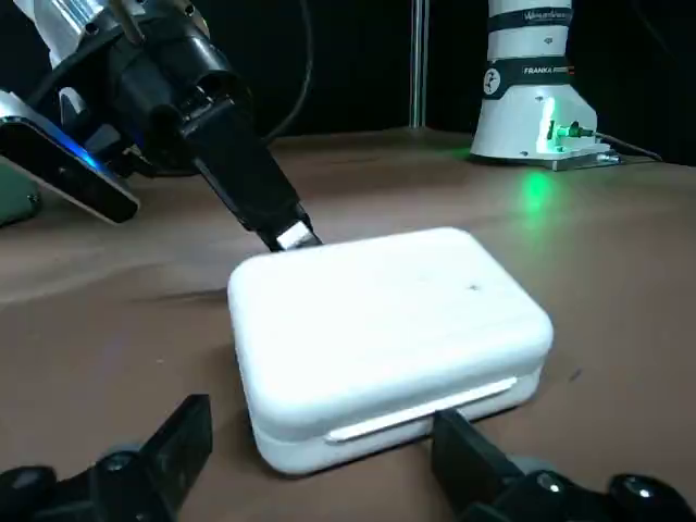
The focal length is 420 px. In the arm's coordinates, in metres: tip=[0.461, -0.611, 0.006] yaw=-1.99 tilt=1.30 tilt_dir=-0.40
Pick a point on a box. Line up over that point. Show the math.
Box: at (386, 332)
Where the gripper would land: (327, 403)
Error right in the image ≈ 0.022 m
Error up in the image ≈ -0.005 m (measured in the arm's xy plane; from this camera angle, the point appears above the landing spot)
Image right, in the arm's axes = (cos(yaw), sin(yaw)) = (cos(-1.99), sin(-1.99)) = (-0.407, -0.913)
Image up, in the arm's axes = (-sin(yaw), cos(yaw)) = (0.913, -0.407)
Move = error right · image right + error up · image up = 0.022 · (-0.407, -0.913) + (-0.005) · (0.913, -0.407) = (-0.014, -0.018) m
New position = tip + move = (0.461, -0.611) + (-0.014, -0.018) = (0.447, -0.629) m
Length of the move = √((-0.014)² + (-0.018)²) = 0.023 m
Lined up before the move (within 0.02 m)? 0.023 ≥ 0.02, so no
